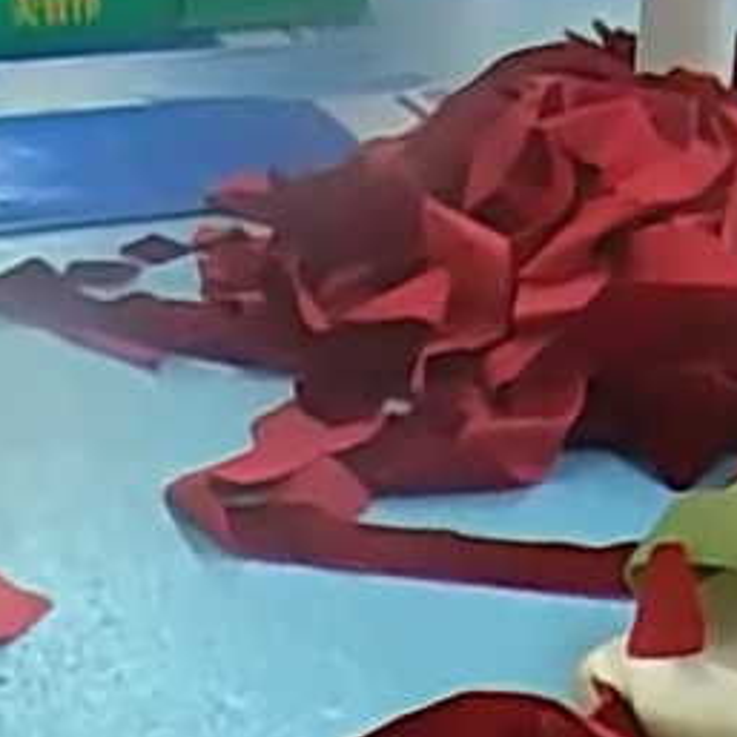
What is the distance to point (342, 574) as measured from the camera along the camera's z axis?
636 millimetres

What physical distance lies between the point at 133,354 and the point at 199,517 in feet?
0.60

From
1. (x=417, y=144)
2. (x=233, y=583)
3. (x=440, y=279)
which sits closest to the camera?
(x=233, y=583)

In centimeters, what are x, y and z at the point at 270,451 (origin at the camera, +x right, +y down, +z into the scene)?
(-3.9, 3.4, 72.0)

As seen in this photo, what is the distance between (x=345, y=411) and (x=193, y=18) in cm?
72.7

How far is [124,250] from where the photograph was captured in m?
0.97

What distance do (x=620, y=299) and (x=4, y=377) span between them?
0.28 m

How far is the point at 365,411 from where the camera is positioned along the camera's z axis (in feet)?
2.51

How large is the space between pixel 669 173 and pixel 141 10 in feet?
2.18

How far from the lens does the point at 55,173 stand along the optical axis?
109.2 centimetres

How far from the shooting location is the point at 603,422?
0.72 metres

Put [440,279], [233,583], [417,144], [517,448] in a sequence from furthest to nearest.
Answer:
1. [417,144]
2. [440,279]
3. [517,448]
4. [233,583]

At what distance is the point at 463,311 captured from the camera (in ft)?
2.60

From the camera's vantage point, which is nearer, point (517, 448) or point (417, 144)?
point (517, 448)

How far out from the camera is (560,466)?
2.333ft

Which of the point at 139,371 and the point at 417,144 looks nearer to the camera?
the point at 139,371

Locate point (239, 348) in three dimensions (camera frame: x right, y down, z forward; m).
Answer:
(-0.059, -0.009, 0.831)

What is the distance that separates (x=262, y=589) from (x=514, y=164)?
0.29m

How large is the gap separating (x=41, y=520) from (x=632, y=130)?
1.136ft

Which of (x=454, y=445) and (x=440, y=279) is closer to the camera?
(x=454, y=445)

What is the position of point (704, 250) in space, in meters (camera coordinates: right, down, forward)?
(0.142, -0.050, 0.754)

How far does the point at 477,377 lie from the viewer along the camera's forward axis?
0.76 m

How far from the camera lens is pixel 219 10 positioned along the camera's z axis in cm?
143.1
